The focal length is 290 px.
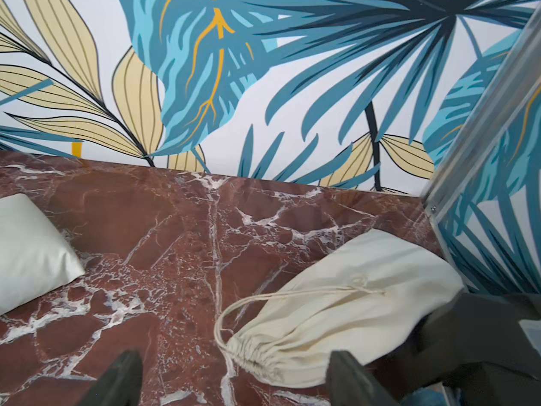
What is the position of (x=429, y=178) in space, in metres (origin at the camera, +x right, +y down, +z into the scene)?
(0.287, -0.043, 0.577)

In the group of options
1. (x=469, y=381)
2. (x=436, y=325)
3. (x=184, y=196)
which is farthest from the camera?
(x=184, y=196)

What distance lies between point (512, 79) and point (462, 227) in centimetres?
22.1

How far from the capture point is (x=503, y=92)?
44.7 cm

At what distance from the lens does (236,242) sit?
1.467 ft

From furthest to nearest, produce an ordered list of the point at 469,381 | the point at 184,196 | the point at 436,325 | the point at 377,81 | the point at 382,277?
the point at 184,196
the point at 377,81
the point at 382,277
the point at 436,325
the point at 469,381

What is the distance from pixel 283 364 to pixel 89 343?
238 millimetres

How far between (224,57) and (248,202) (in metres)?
0.218

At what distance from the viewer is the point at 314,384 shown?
0.256 metres

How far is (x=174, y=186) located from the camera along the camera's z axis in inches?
19.97

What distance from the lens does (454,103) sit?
1.576 feet

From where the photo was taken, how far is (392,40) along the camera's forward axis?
419 mm

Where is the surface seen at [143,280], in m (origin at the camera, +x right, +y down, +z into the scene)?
(-0.178, 0.100, 0.382)

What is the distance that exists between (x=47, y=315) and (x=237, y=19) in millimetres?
441

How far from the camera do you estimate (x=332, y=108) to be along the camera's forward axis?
18.97 inches

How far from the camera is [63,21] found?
380 millimetres

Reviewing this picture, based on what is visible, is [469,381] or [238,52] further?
[238,52]

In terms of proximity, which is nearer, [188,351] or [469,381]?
[469,381]

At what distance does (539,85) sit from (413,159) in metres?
0.173

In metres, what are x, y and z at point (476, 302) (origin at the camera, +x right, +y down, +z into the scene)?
(0.145, 0.066, 0.229)

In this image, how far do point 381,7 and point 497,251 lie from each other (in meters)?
0.362

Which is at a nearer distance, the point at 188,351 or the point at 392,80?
the point at 188,351

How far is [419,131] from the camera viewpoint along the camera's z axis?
51.1 centimetres
